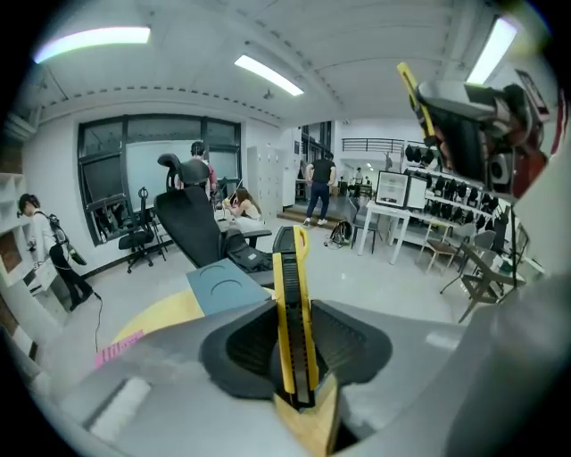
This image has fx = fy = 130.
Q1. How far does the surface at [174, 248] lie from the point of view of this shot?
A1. Roughly 194 cm from the viewpoint.

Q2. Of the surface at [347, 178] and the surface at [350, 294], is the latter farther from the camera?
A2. no

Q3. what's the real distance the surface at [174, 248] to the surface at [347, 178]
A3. I get 657 cm.

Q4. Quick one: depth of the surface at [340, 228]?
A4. 210 cm, roughly.

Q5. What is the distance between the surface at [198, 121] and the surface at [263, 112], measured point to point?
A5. 160 cm or so.

